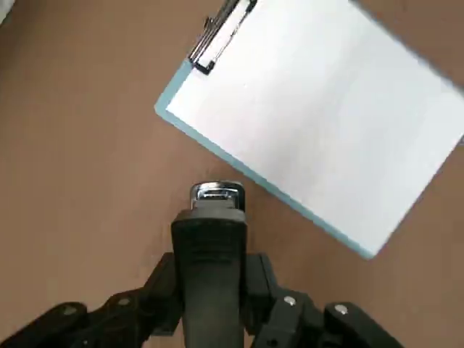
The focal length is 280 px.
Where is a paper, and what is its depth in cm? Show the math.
Location: (325, 124)
Endpoints: (212, 28), (431, 179)
Size in pixels = √((431 - 212)² + (179 - 28)²) = 266 px
Actual size ≈ 30.4 cm
Distance from the camera = focal length × actual size / size in pixels = 280 × 30.4 / 266 = 32.0 cm
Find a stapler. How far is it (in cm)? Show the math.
Location: (209, 254)
Endpoints: (175, 264), (244, 264)
Size in pixels = 244 - 175 = 69 px
Actual size ≈ 2.9 cm
Distance from the camera = focal length × actual size / size in pixels = 280 × 2.9 / 69 = 11.8 cm
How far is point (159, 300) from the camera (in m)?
0.11
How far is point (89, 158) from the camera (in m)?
0.30
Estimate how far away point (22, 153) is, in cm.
29.6
